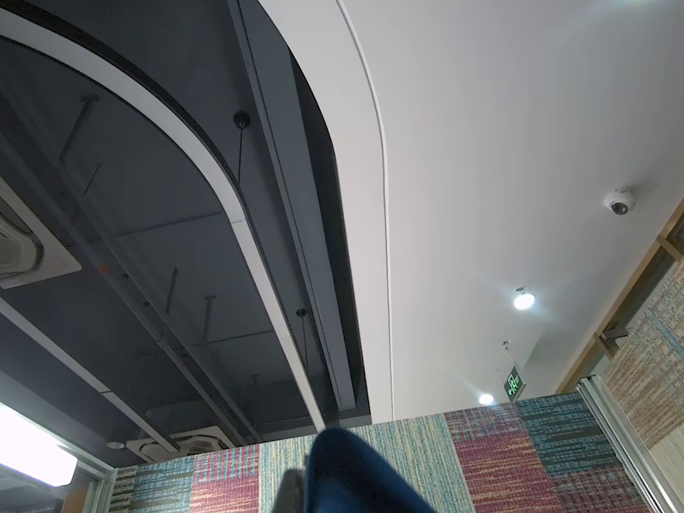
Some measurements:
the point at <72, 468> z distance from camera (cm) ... 62
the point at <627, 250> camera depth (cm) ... 232
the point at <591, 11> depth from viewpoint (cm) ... 142
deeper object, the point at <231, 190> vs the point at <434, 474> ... point at <231, 190>
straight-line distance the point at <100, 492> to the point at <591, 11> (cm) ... 199
